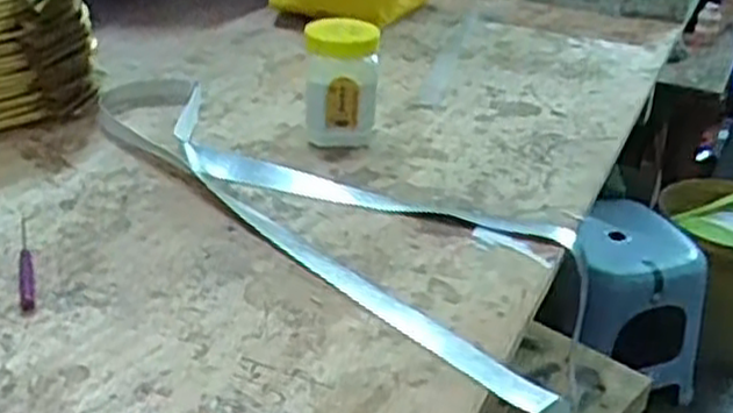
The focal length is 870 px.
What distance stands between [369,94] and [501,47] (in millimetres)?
383

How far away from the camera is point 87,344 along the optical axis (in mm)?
559

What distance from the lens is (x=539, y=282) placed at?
660 mm

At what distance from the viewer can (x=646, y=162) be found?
1658 mm

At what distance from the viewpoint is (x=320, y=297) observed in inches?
24.48

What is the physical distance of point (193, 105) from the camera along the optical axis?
0.889 m

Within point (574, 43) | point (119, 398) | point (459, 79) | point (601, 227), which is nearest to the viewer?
point (119, 398)

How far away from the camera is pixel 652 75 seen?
1.065 meters

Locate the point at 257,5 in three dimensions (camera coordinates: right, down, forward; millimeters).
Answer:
(-152, -279, 1212)

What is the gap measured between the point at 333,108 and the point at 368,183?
3.28 inches

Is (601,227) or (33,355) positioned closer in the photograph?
(33,355)

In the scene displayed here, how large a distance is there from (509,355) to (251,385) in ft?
0.560

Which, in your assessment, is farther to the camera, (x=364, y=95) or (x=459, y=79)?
(x=459, y=79)

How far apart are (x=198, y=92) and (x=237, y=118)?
0.164ft

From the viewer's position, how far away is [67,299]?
60.1 centimetres

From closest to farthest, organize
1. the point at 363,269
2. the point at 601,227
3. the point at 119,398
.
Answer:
1. the point at 119,398
2. the point at 363,269
3. the point at 601,227

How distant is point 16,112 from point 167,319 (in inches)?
14.10

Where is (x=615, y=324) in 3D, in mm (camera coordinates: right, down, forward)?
(417, 197, 1471)

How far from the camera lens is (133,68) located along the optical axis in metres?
0.999

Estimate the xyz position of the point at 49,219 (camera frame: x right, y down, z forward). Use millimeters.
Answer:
(-257, 10, 699)

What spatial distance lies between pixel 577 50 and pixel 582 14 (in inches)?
6.54

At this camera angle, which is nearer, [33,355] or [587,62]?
[33,355]

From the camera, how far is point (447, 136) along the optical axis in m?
0.885
